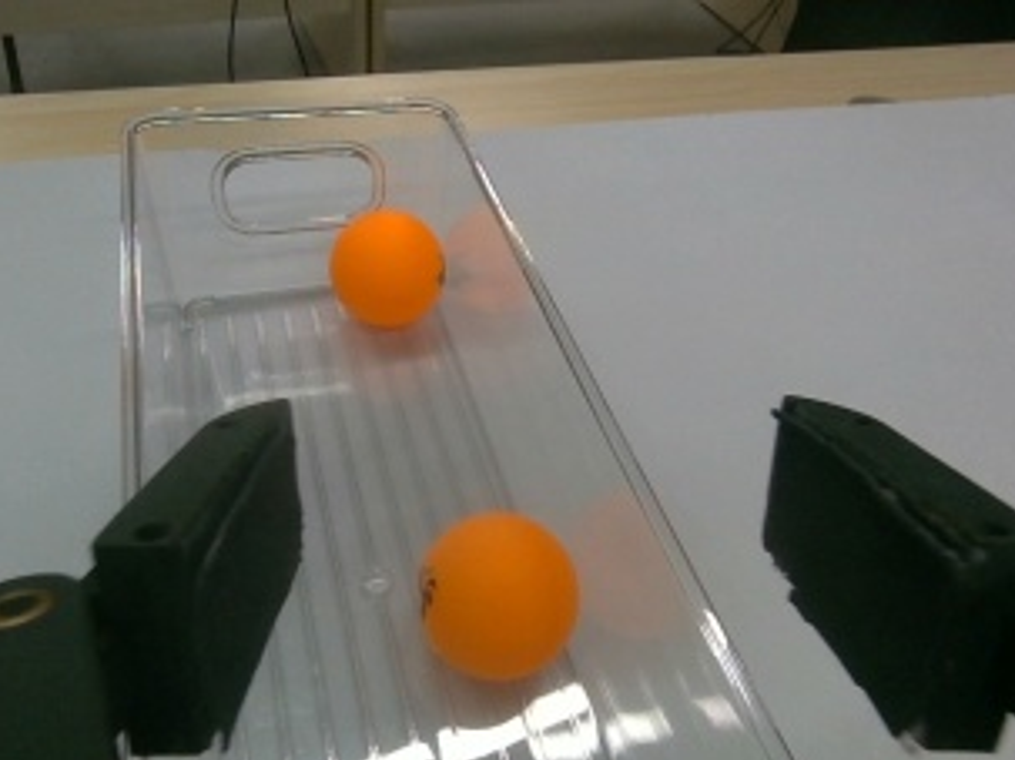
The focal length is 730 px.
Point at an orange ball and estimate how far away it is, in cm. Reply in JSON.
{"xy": [500, 580], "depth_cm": 16.7}
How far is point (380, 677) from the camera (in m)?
0.192
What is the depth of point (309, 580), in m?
0.206
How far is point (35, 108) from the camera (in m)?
0.374
